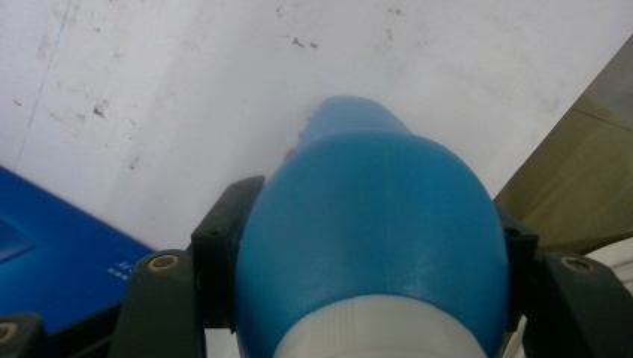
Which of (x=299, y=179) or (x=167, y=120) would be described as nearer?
(x=299, y=179)

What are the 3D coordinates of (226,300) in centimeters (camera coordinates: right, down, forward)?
(-2.2, 2.9, 7.8)

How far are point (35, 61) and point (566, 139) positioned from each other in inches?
18.05

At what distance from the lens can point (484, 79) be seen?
0.203 m

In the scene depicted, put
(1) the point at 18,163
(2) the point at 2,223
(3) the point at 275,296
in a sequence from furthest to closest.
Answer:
(1) the point at 18,163 → (2) the point at 2,223 → (3) the point at 275,296

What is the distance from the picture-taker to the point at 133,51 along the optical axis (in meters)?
0.213

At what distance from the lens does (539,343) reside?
0.067 metres

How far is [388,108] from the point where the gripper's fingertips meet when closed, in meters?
0.117

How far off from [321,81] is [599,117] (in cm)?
30.1

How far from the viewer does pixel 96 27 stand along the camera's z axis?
8.30 inches

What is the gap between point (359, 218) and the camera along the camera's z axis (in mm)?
64

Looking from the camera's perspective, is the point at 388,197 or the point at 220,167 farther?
the point at 220,167

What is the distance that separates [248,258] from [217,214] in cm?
2.0

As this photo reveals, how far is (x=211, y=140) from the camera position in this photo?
8.77 inches

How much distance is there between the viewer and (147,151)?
0.750ft

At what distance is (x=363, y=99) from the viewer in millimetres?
209

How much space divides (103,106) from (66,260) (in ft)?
0.344

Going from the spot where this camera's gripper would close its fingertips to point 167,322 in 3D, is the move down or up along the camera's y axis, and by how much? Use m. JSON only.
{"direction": "down", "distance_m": 0.017}

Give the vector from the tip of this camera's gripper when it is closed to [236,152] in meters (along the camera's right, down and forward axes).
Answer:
(-0.065, -0.026, 0.110)

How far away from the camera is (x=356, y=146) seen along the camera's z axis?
0.073 metres

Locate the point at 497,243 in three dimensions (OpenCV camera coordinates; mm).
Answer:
(40, 14, 71)

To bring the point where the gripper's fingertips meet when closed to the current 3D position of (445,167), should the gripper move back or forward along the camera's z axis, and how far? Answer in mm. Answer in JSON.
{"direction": "back", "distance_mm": 40}

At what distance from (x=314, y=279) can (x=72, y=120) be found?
24.8 centimetres

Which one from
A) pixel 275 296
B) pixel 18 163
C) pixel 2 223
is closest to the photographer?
pixel 275 296

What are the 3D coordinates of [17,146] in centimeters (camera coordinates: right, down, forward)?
(-22.0, -2.4, 23.6)

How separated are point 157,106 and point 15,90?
0.338 feet

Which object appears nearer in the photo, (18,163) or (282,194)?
(282,194)
